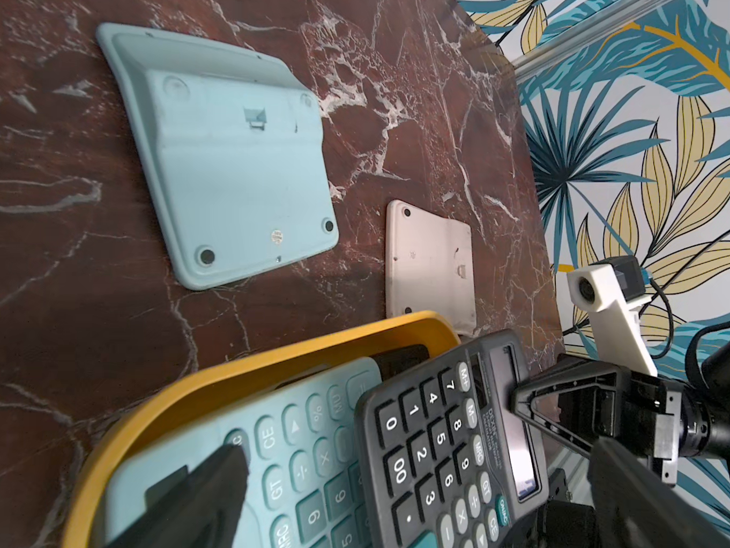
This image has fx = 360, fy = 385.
Question: how far ahead along the gripper direction is the black calculator at (x=452, y=457)
Answer: About 7 cm.

Question: Do we move right or left to line up with the black calculator at (x=452, y=457)?
Answer: Right.

